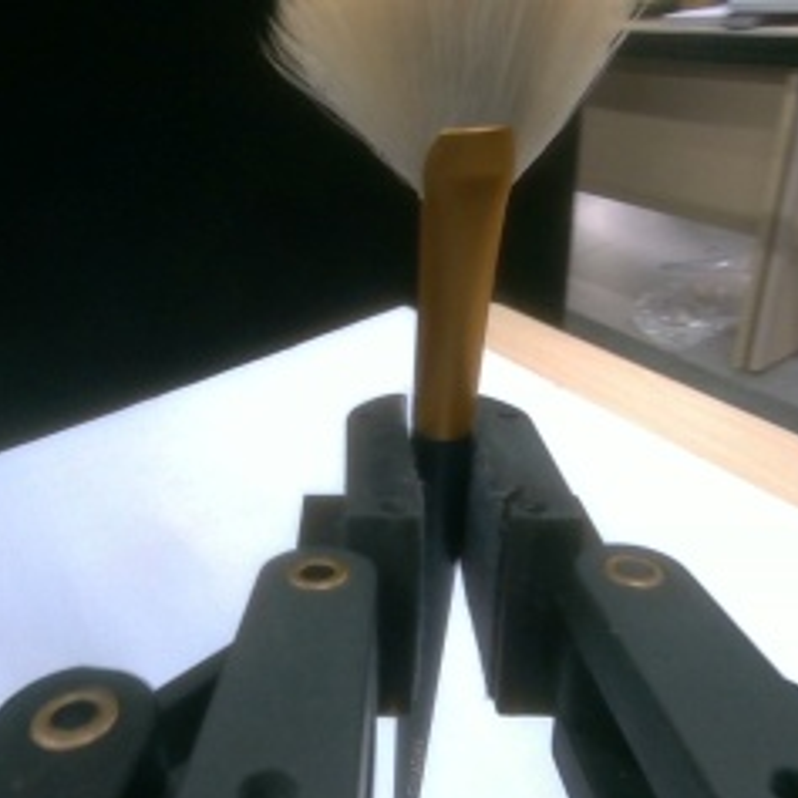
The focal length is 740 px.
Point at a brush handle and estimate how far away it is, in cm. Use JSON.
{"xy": [476, 153], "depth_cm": 7.5}
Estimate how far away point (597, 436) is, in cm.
49.4
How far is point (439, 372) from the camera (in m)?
0.09
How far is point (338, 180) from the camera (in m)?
1.34
